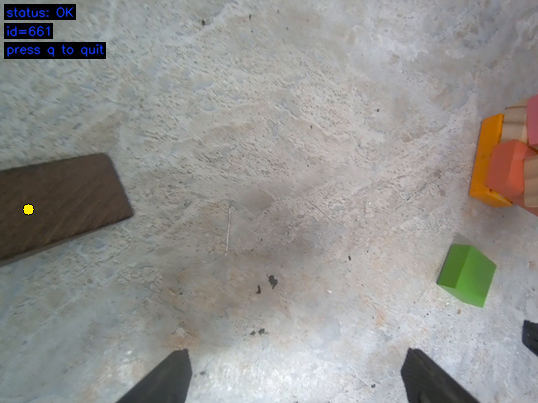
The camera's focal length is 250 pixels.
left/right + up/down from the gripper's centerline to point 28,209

left: 10.2 cm, then up: 4.8 cm

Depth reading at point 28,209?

approx. 9.7 cm

